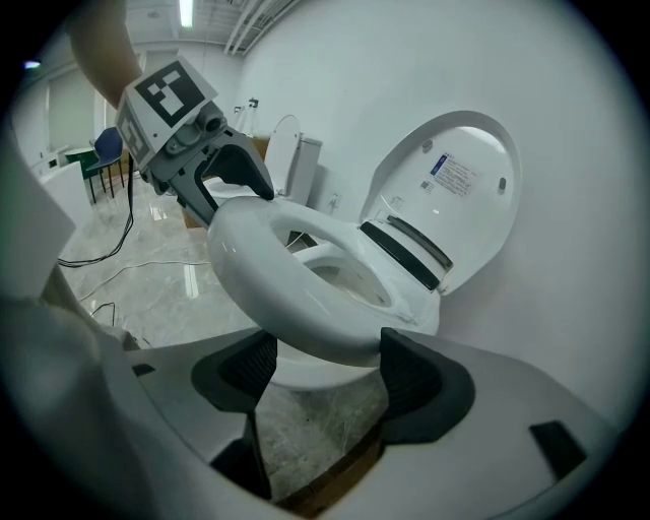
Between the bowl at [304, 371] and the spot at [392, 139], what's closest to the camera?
The bowl at [304, 371].

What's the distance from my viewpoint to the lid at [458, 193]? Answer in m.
About 0.355 metres.

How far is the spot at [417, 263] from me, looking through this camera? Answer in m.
About 0.399 metres.

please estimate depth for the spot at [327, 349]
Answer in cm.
About 8.1 centimetres.

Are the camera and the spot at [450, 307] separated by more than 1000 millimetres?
No.

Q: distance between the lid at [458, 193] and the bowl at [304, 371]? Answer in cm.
About 58.5 centimetres.

